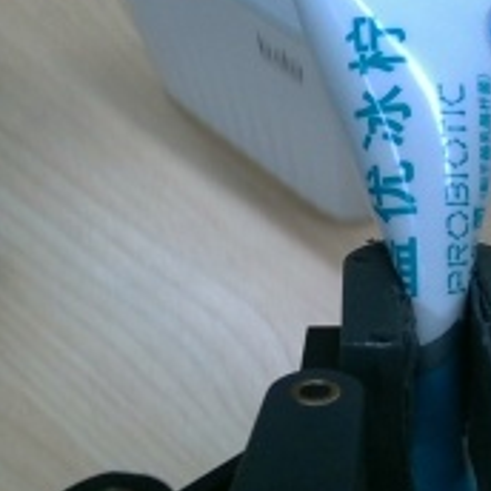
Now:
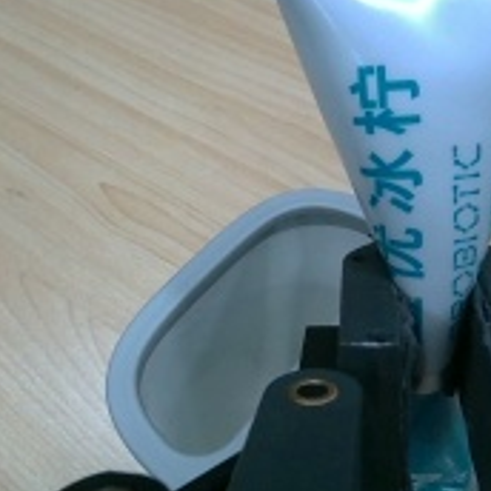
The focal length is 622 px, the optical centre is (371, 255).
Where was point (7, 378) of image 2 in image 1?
[30, 4]
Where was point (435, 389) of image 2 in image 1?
moved
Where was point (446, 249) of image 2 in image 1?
moved
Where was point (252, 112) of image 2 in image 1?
out of view
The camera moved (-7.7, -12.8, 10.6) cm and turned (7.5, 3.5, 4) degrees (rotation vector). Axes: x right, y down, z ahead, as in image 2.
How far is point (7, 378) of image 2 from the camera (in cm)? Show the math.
In image 1: (30, 4)
Lens distortion: small
Without the rotation = (30, 4) rotated by (-7.5, -3.5, -4) degrees = (-20, 112)
Parallax in y = 112 − 378 = -266 px
Pixels from centre = 112 − 255 = -143 px
Depth = (focal length × move down − pixels from centre × move ahead) / parallax = (622 × (-12.8) − (-143) × 10.6) / (-266) = (-7961.6 − (-1515.8)) / (-266) = -6445.8 / (-266) = 24.2 cm
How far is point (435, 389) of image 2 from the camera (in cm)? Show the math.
In image 1: it moved, so can't triangulate
Depth ≈ 9.7 cm
